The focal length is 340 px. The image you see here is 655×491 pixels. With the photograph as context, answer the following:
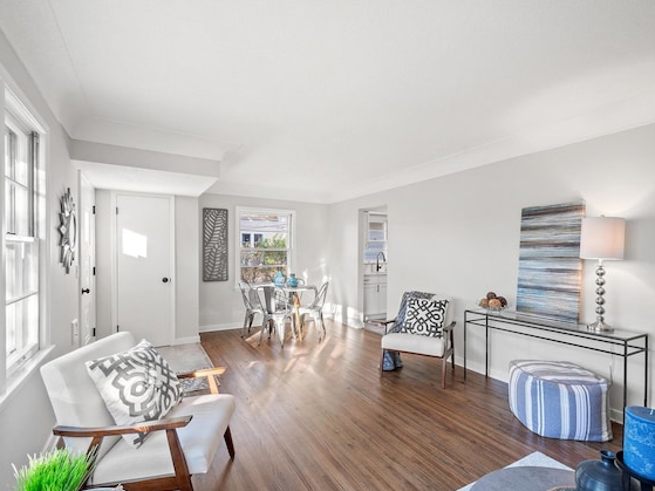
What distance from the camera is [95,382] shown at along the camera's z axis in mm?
1696

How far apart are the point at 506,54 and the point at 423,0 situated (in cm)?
77

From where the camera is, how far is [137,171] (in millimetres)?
3657

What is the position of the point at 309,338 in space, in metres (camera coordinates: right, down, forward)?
(-0.28, 1.47, 5.36)

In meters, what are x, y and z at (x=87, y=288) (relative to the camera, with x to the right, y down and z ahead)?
(-2.80, 0.50, 3.90)

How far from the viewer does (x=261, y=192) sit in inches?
243

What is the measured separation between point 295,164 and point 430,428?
11.4ft

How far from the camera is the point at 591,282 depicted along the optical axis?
117 inches

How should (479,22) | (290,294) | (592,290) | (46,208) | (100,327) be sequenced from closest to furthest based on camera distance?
(479,22) < (46,208) < (592,290) < (100,327) < (290,294)

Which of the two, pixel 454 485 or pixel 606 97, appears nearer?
pixel 454 485

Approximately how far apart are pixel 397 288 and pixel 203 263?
3.24 meters

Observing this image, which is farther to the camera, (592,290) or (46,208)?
(592,290)

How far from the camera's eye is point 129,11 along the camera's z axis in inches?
65.1

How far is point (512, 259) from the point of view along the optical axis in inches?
141

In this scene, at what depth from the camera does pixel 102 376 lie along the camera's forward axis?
171cm

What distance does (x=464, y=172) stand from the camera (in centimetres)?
410

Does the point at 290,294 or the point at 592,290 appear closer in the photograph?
the point at 592,290

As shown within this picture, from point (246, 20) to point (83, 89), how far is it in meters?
1.60

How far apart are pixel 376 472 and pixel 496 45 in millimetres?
2673

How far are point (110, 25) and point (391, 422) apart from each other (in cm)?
324

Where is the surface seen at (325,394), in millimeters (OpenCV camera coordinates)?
(-24, 1436, 3265)

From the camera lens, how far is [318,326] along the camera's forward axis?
239 inches

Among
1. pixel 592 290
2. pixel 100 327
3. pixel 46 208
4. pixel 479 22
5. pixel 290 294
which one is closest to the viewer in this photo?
pixel 479 22
